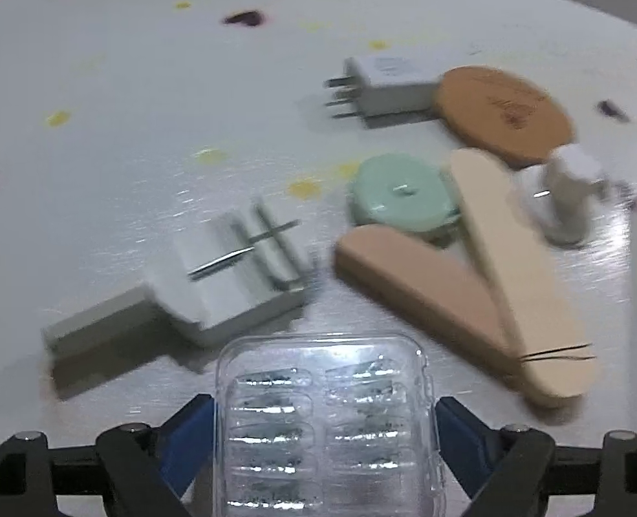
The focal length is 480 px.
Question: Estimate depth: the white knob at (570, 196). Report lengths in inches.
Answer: around 8.6 in

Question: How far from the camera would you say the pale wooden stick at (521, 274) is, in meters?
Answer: around 0.196 m

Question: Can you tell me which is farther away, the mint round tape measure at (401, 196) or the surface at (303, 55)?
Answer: the surface at (303, 55)

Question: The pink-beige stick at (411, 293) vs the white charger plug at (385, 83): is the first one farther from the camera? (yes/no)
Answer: no

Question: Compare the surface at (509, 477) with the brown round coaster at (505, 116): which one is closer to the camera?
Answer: the surface at (509, 477)

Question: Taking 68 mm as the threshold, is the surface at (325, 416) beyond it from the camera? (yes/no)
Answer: yes

